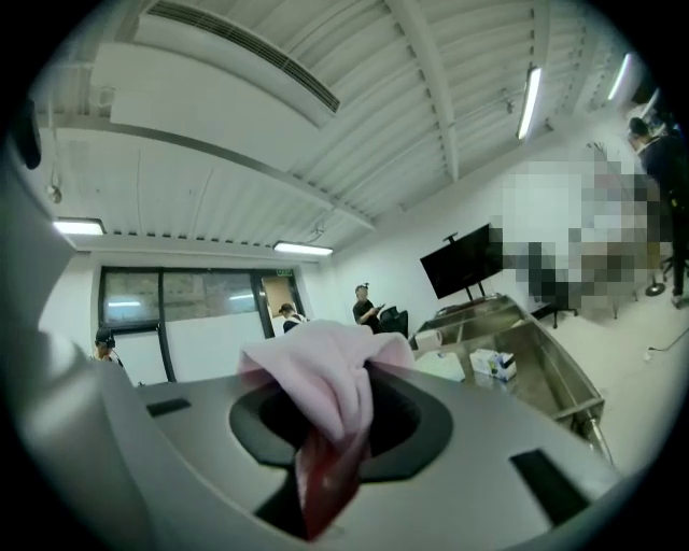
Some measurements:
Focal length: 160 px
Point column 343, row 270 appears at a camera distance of 3.83 metres.
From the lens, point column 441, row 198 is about 2.57 metres away.
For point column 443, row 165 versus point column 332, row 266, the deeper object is point column 332, row 266.
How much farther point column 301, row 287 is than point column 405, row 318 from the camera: 1.60 metres.
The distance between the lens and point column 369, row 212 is 3.01 metres.
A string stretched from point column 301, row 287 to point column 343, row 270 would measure 1.05 metres.
